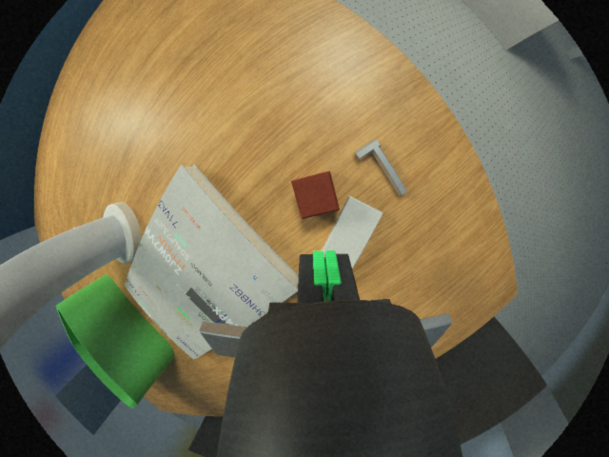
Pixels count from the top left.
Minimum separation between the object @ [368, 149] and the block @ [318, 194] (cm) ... 2.6 cm
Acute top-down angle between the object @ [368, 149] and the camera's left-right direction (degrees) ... 54 deg
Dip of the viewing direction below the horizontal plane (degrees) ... 73 deg
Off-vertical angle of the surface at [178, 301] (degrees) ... 90 deg
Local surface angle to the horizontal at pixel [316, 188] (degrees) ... 0 deg
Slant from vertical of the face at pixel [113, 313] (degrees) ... 0 deg
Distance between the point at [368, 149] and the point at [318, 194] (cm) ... 5.8 cm
